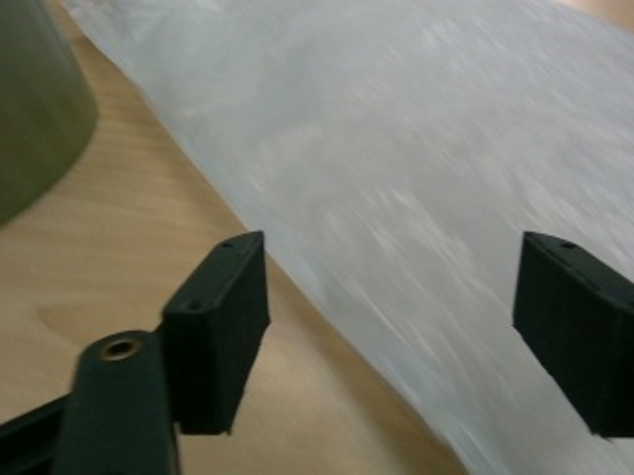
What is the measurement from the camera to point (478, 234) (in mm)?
161

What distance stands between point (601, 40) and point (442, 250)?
176 mm

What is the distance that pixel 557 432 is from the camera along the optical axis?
4.75 inches

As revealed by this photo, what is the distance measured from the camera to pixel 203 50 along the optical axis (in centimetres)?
26.8

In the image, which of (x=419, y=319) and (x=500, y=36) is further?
(x=500, y=36)

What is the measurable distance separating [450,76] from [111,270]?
18.6 cm

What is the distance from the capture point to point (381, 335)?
0.14 m

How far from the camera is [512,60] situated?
8.88 inches

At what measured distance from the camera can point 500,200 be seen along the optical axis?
17.0cm

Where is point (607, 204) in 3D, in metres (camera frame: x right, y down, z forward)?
(0.118, -0.013, 0.165)

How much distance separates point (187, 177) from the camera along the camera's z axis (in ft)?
0.67

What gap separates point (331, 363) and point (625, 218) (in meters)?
0.13

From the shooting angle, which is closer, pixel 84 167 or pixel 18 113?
pixel 18 113

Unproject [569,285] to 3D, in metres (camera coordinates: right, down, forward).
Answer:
(0.047, 0.009, 0.076)

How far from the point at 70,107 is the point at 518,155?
0.680ft

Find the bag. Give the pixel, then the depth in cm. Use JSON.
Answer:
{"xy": [488, 169], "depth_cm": 18.0}

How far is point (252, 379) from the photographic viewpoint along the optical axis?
0.14m

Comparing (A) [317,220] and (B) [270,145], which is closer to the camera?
(A) [317,220]
